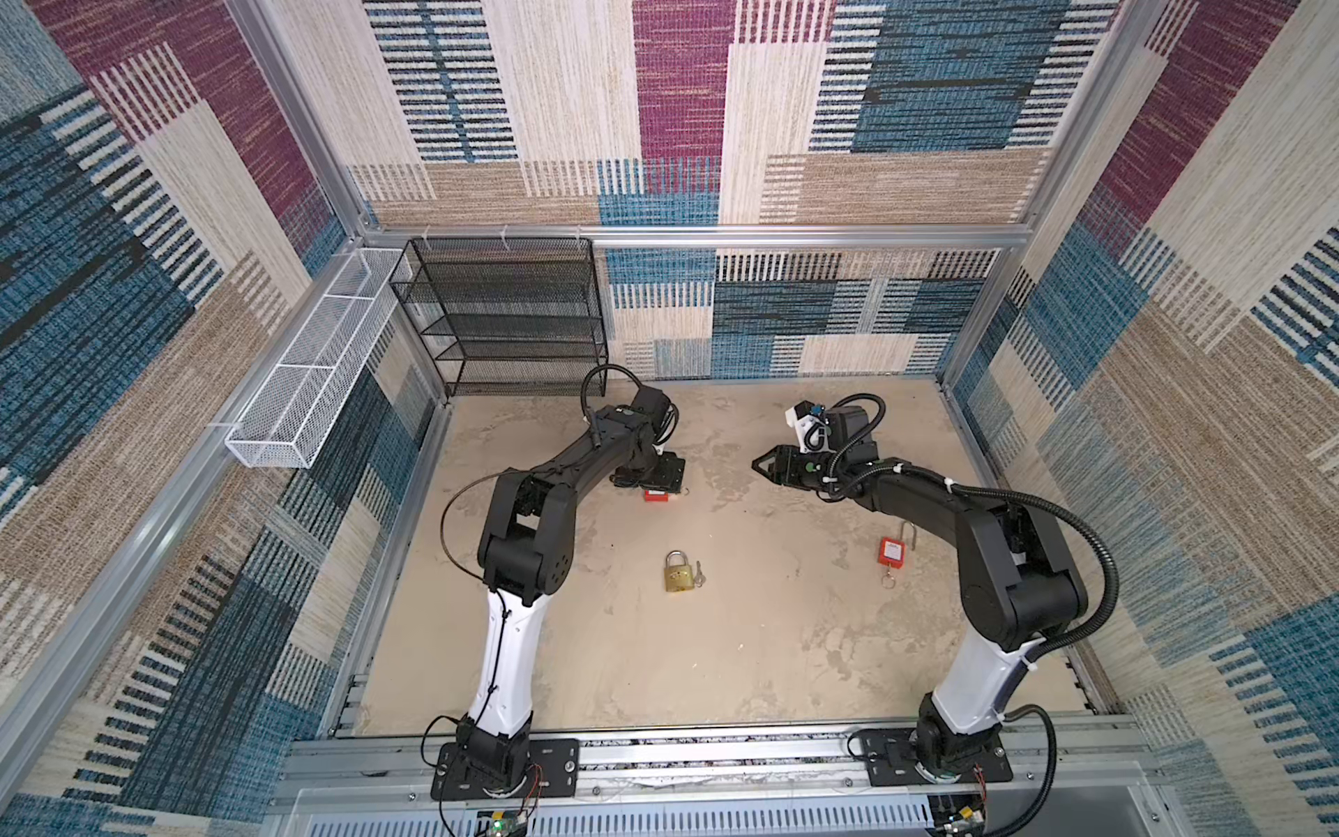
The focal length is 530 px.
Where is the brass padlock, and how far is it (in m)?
(678, 578), 0.914 m
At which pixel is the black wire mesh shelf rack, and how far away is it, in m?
(497, 316), 1.127 m
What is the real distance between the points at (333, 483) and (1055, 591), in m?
1.000
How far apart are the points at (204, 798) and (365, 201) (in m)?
0.887
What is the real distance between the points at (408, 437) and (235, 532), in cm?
46.6
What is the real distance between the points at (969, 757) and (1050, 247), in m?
0.845
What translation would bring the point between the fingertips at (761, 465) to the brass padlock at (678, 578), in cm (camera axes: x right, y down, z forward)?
-15.1, 19.2, -4.7
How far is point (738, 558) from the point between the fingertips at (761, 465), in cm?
17.1
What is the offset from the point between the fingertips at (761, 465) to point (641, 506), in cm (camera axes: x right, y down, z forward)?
-22.1, 8.3, 6.7
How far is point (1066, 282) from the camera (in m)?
0.904
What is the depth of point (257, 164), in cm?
73.4
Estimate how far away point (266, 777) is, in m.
0.713
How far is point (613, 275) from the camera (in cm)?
106.7
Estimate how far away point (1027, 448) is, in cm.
101.6
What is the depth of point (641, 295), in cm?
111.0
